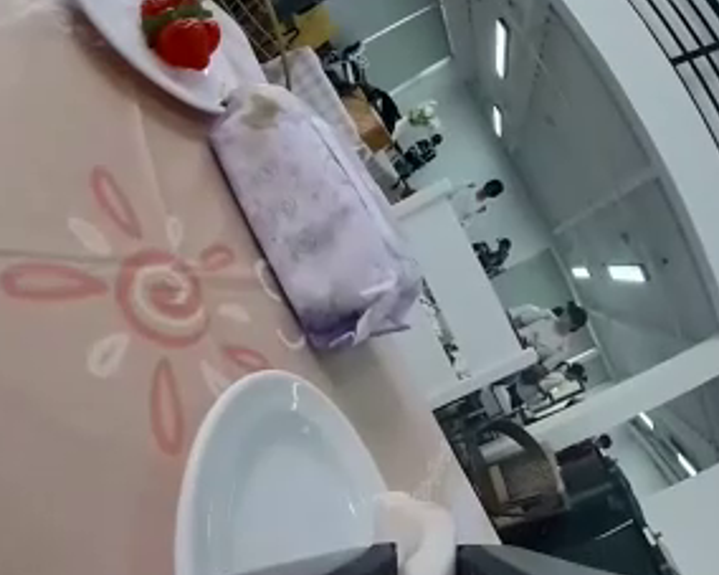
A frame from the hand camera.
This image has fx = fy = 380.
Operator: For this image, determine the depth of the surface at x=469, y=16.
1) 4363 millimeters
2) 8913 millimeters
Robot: 1) 4363 millimeters
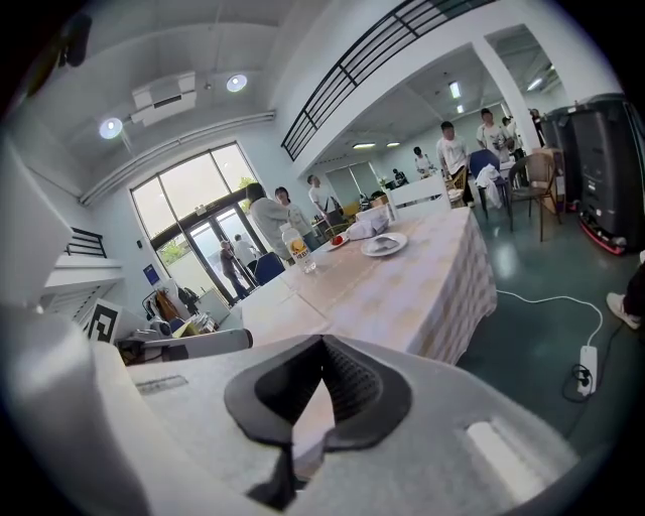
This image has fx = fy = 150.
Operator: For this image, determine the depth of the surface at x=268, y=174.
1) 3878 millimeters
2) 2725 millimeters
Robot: 1) 3878 millimeters
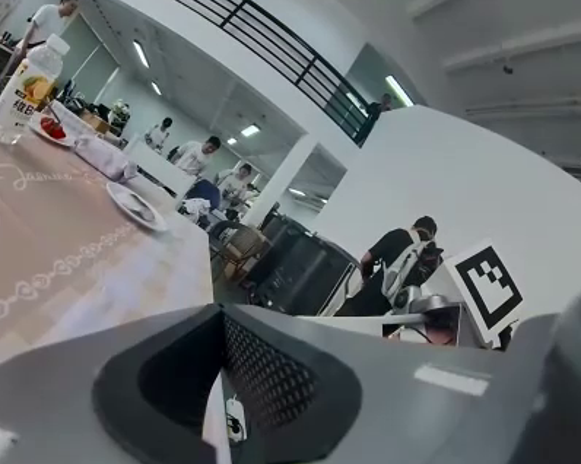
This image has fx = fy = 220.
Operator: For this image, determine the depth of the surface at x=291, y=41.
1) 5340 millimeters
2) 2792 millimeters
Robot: 2) 2792 millimeters
